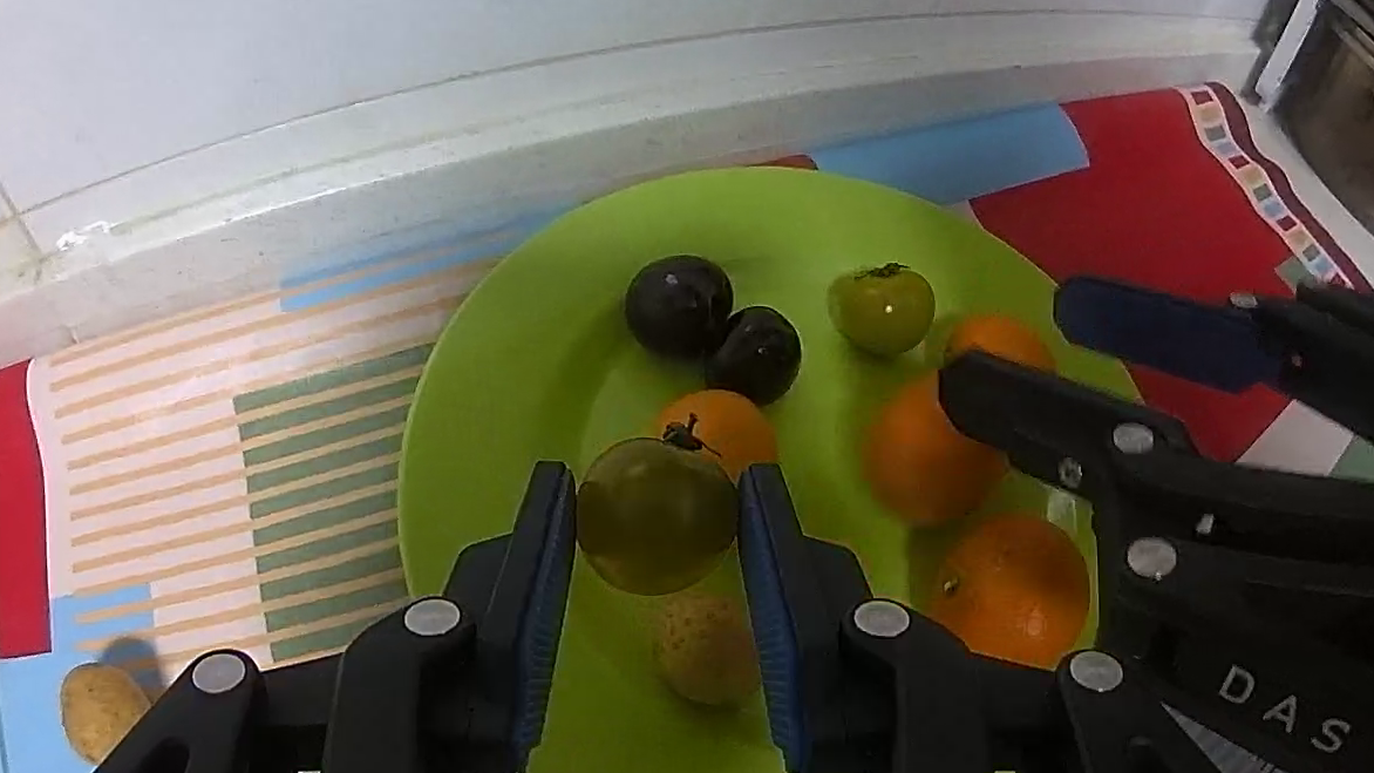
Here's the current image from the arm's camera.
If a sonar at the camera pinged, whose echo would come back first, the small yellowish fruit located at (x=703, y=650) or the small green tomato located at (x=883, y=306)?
the small yellowish fruit
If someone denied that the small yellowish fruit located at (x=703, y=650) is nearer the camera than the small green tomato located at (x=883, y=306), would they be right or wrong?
wrong
